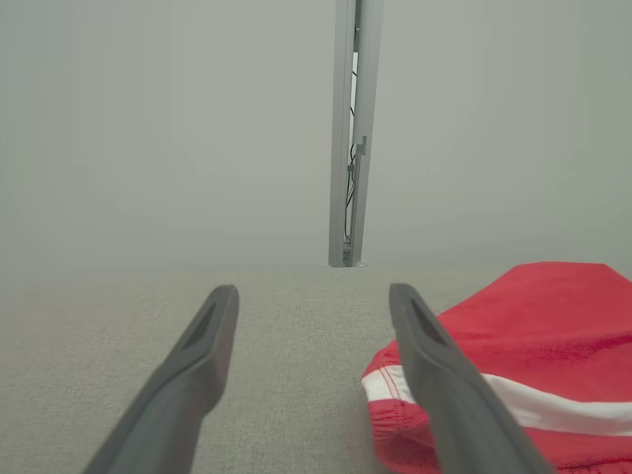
**does pixel (7, 69) sit closer to the lens than pixel (142, 322) does**
no

**Along the viewing direction, how far away is pixel (376, 469)? In mm, please. Roughly is fine. Use a full sentence.**
In camera coordinates, pixel (376, 469) has a depth of 216 mm.

**What's the depth to pixel (305, 248)? In mm, please. Roughly is fine. Use a full sentence.**
The estimated depth of pixel (305, 248) from the camera is 797 mm.

**How much more distant from the viewpoint is pixel (462, 61) than pixel (330, 407)? In mm, please. Roughly is fine. Use a full sentence.**
Taking pixel (330, 407) as the reference, pixel (462, 61) is farther away by 432 mm.

**distance pixel (462, 61) and pixel (120, 197)
In mm, please. Roughly is fine. Use a full sentence.**
A string stretched from pixel (462, 61) to pixel (120, 197) would measure 672 mm.

**From where this photo was taken, how far away is pixel (120, 197)? In mm, please. Roughly is fine. Use a full sentence.**
Measured from the camera, pixel (120, 197) is 722 mm away.

**Based on this photo, what's the distance between pixel (142, 322) and pixel (330, 407)? In mm, please. Roughly is fine. Use a full sentence.**
As the crow flies, pixel (142, 322) to pixel (330, 407) is 213 mm.

